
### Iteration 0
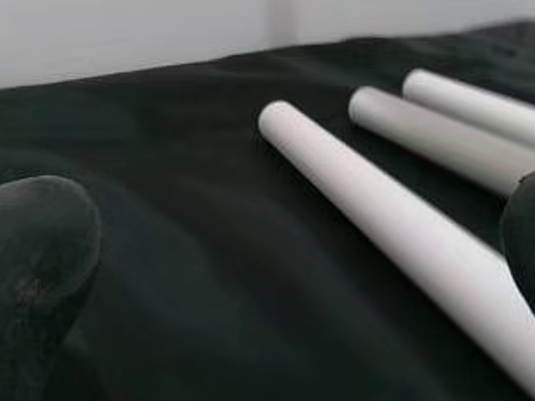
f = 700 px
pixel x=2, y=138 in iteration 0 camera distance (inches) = 15.6
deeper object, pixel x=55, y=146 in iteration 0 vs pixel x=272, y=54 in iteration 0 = pixel x=272, y=54 in iteration 0

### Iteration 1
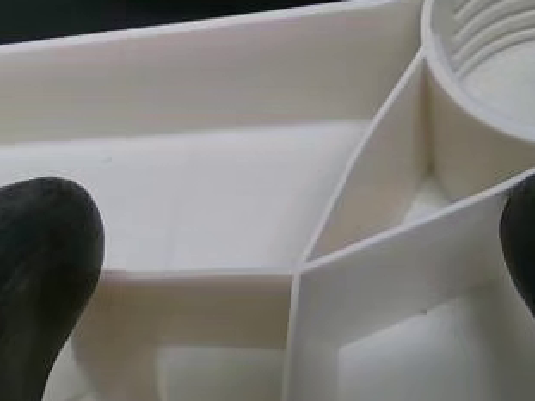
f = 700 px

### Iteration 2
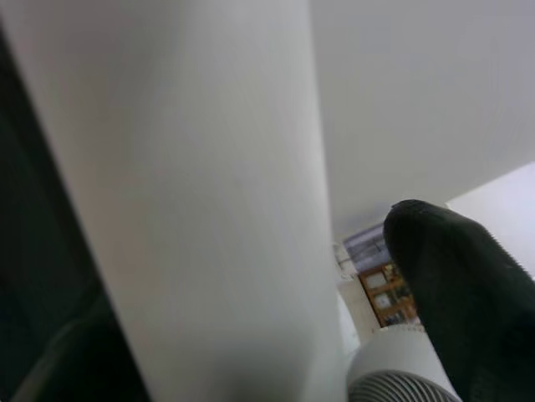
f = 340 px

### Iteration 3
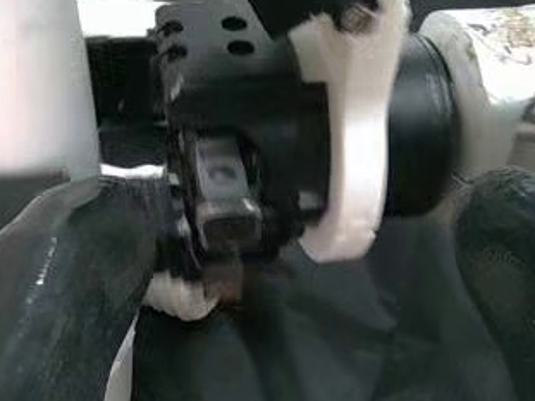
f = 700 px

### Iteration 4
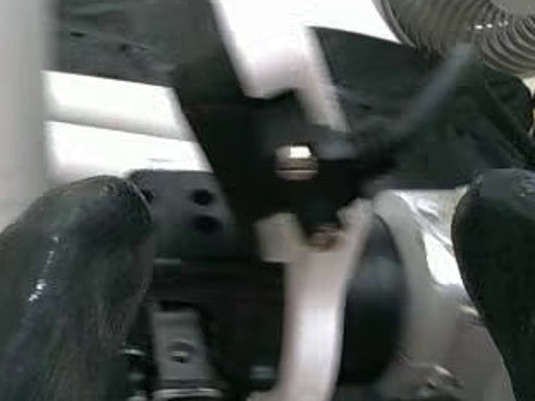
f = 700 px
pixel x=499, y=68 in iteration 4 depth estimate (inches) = 24.4
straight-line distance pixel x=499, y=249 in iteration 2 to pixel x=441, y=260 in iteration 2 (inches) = 0.5
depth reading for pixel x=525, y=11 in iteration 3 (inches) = 6.4
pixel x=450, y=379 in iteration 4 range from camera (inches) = 7.3
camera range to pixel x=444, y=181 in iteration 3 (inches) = 6.6
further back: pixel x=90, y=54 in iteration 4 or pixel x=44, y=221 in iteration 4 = pixel x=90, y=54 in iteration 4
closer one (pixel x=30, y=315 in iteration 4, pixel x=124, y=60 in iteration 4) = pixel x=30, y=315 in iteration 4
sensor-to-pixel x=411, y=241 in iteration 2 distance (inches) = 3.4
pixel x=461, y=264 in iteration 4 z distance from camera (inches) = 4.1
